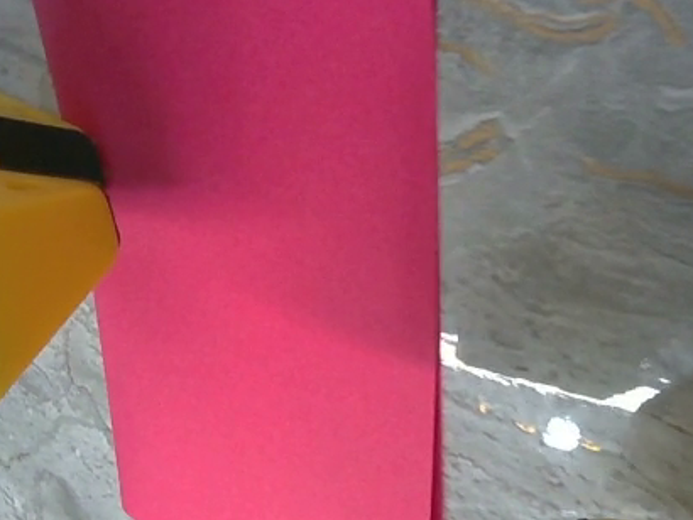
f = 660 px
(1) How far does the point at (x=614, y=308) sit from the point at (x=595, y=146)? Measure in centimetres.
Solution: 2.3
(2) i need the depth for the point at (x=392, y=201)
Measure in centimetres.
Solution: 11.1
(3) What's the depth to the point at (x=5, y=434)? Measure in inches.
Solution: 8.7
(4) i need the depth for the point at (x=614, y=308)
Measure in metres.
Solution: 0.094
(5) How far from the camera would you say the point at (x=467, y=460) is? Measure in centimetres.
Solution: 11.6
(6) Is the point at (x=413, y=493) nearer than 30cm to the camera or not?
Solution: Yes
